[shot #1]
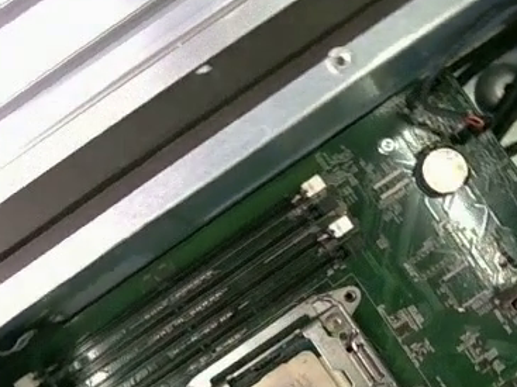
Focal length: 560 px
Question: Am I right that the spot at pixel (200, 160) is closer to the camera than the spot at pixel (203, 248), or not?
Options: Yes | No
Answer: Yes

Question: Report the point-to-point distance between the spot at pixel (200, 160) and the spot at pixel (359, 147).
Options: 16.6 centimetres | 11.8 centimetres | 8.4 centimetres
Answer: 16.6 centimetres

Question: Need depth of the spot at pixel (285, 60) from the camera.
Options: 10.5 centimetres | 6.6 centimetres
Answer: 10.5 centimetres

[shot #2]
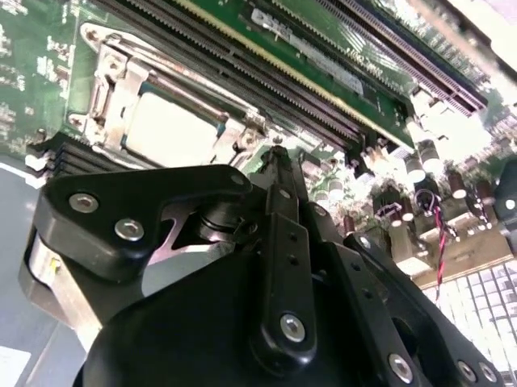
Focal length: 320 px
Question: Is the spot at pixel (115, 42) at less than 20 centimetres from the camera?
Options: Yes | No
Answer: Yes

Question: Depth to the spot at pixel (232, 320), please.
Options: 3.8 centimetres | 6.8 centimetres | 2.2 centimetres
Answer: 6.8 centimetres

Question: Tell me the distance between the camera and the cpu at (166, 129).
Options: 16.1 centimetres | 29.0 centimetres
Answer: 16.1 centimetres

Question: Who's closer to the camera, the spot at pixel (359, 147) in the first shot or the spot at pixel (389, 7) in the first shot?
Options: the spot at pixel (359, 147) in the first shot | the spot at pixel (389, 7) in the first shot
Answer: the spot at pixel (389, 7) in the first shot

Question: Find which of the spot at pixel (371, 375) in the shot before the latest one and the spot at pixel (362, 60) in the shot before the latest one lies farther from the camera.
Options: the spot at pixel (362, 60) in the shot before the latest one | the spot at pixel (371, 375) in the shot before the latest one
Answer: the spot at pixel (371, 375) in the shot before the latest one

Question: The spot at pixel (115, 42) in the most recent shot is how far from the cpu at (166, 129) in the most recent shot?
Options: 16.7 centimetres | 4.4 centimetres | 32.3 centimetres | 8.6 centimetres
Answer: 4.4 centimetres

